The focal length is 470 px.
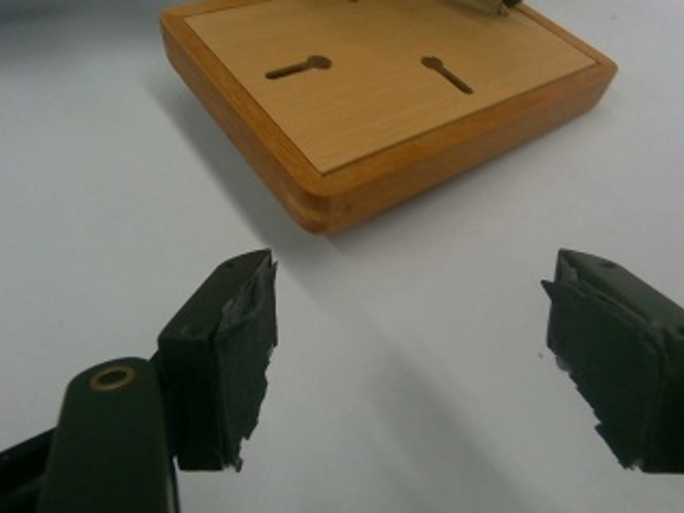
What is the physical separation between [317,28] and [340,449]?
0.563ft

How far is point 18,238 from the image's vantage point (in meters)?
0.180

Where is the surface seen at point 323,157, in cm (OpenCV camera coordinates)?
(-0.6, -3.5, 16.3)

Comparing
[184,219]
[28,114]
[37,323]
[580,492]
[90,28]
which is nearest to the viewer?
[580,492]

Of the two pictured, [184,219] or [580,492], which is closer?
[580,492]

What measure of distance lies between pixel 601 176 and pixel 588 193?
0.014 meters

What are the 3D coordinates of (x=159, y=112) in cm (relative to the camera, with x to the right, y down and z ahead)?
(-8.3, -6.6, 21.7)

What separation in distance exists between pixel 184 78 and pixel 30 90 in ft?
0.258

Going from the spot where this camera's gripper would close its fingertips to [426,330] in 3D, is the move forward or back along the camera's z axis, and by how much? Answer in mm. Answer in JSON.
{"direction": "forward", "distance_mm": 48}

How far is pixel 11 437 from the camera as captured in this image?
0.468 ft

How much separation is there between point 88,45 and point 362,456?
0.780ft

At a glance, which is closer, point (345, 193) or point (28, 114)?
point (345, 193)

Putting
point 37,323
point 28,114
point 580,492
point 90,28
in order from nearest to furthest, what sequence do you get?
point 580,492 → point 37,323 → point 28,114 → point 90,28

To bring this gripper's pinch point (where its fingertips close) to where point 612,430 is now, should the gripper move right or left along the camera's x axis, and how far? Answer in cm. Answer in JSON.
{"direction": "right", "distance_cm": 2.8}

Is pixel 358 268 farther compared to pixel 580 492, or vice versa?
pixel 358 268

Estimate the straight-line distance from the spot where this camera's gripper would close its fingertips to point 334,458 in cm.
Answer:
6.3

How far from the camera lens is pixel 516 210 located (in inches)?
7.40

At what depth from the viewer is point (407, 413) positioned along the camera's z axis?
0.475 feet

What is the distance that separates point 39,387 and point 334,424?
0.093 meters

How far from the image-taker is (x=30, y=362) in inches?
6.10

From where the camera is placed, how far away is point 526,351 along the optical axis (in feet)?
0.510

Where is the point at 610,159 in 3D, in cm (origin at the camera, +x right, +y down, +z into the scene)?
(12.3, -4.5, 20.5)

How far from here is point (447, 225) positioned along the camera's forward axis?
18.4cm

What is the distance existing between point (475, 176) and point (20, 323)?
0.585 feet

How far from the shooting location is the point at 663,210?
189 mm

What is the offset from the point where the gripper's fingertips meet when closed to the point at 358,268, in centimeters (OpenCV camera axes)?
(-1.0, -0.2, 6.2)

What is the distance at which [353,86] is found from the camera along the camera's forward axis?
0.185 meters
